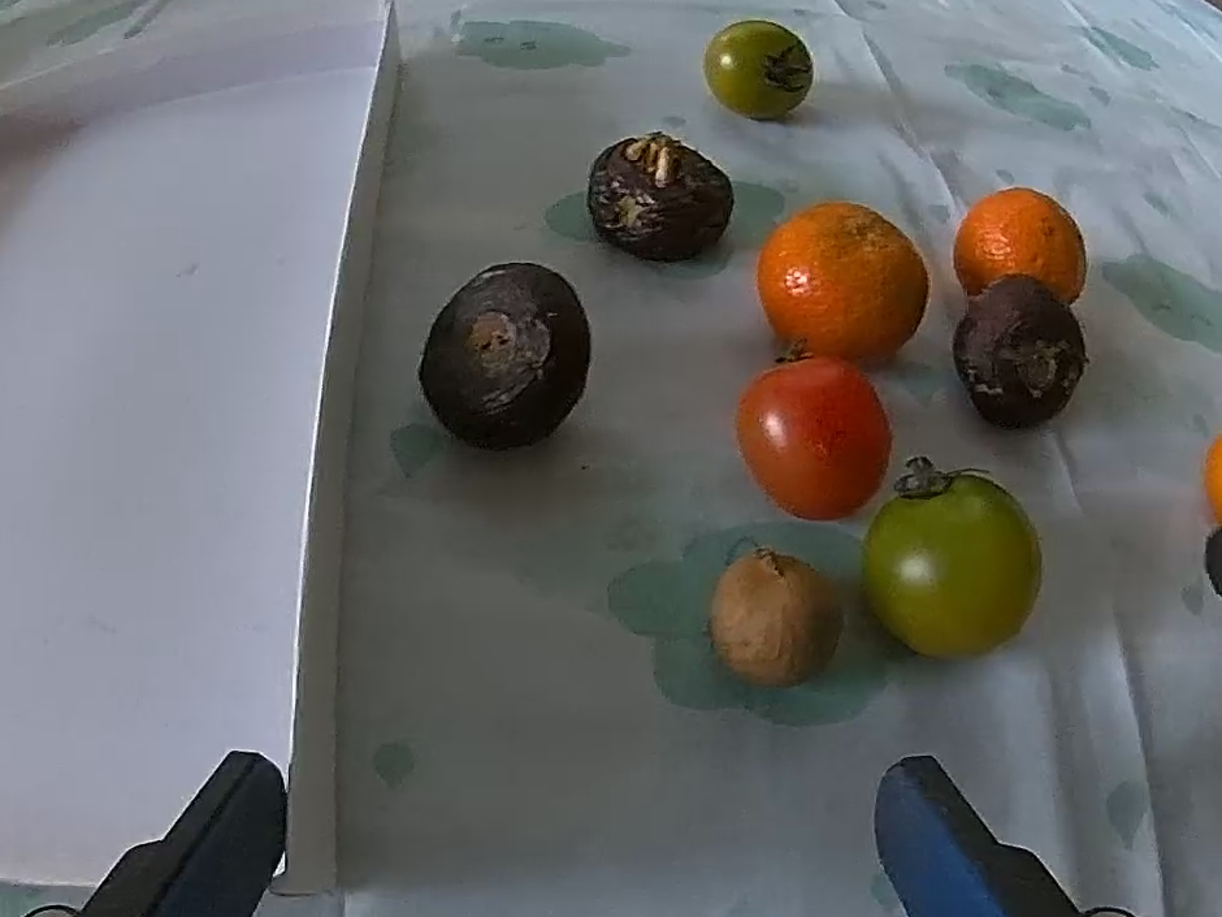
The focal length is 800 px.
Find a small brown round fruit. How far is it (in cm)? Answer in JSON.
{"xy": [774, 618], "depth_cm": 13.8}
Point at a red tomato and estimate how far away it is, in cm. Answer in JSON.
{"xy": [810, 424], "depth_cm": 15.2}
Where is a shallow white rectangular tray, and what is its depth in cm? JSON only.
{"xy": [24, 565], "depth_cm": 16.0}
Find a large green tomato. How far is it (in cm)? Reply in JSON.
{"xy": [948, 546], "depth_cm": 13.5}
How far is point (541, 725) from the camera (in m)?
0.149
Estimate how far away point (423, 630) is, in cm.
15.8
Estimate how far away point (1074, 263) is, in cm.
17.5
